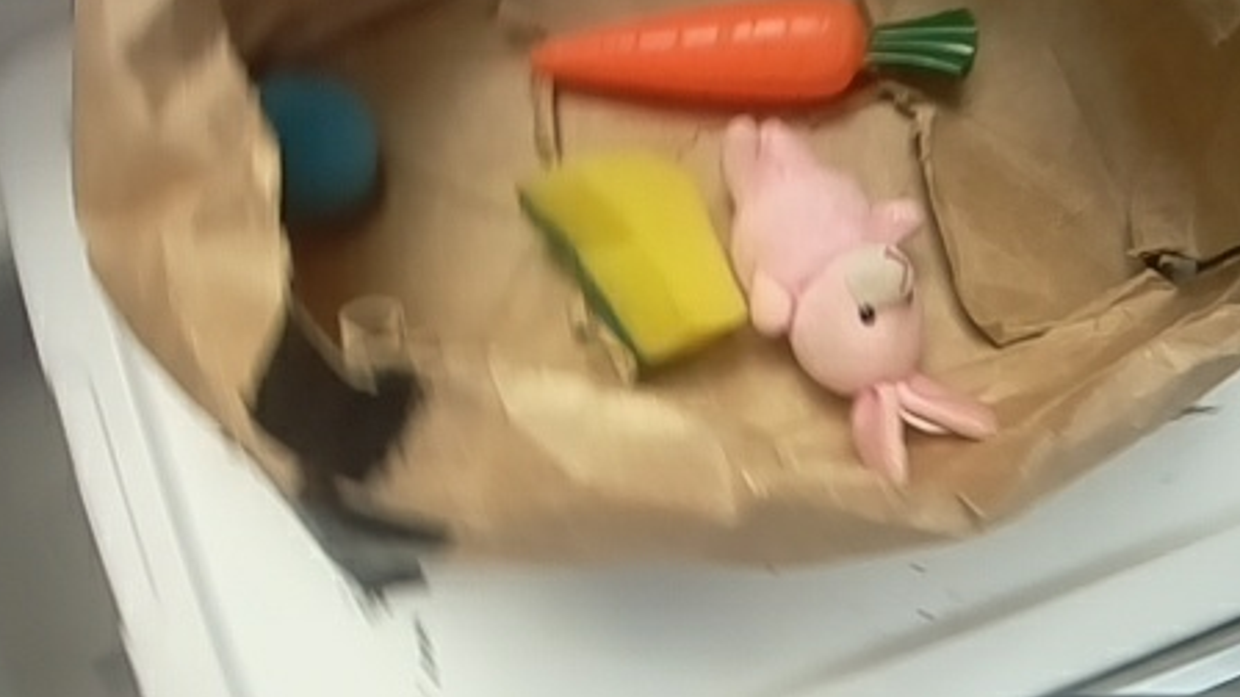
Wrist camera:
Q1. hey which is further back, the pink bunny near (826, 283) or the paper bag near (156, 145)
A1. pink bunny

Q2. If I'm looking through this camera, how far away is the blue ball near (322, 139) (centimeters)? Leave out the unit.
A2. 24.5

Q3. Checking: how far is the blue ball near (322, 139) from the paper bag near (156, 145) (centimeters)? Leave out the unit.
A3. 7.7

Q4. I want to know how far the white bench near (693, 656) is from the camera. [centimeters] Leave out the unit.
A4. 26.1

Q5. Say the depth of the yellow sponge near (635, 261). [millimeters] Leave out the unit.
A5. 239

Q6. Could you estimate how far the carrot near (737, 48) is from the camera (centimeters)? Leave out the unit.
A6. 25.2

